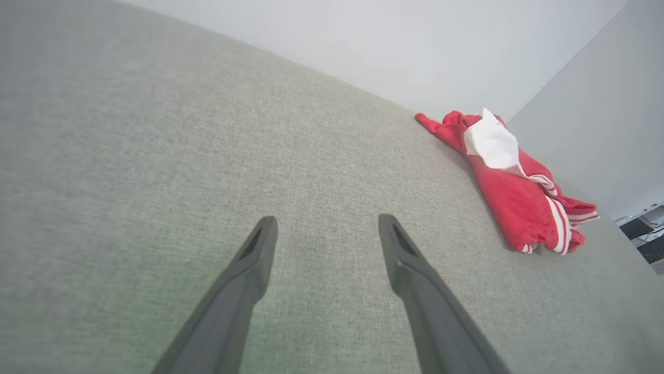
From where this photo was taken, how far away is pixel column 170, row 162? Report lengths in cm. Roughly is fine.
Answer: Looks like 17 cm.
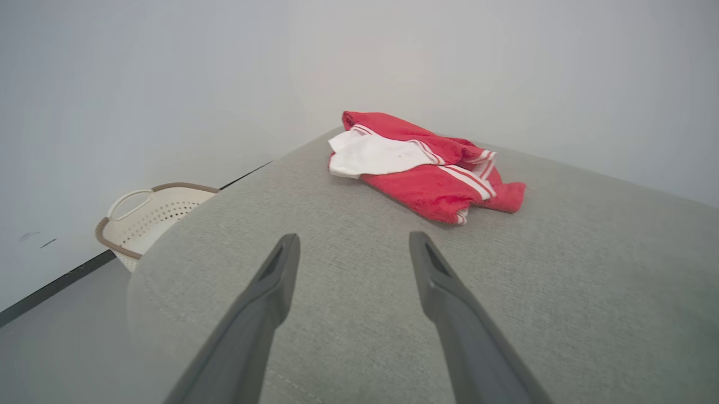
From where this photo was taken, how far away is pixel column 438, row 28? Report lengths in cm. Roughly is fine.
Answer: Looks like 61 cm.
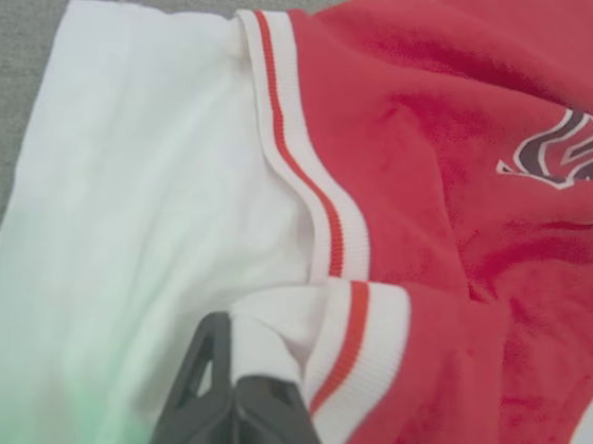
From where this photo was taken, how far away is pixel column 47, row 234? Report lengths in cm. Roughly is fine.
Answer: Looks like 11 cm.
